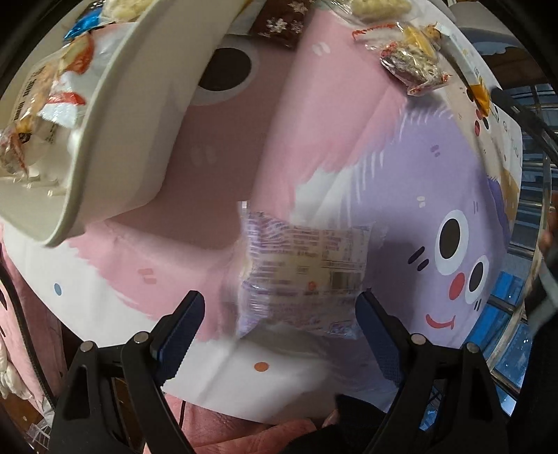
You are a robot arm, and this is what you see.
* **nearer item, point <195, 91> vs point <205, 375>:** point <195, 91>
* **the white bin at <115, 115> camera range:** 1.8 in
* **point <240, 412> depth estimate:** 6.8 in
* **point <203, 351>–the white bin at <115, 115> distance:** 6.7 in
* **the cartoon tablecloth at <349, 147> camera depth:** 5.3 in
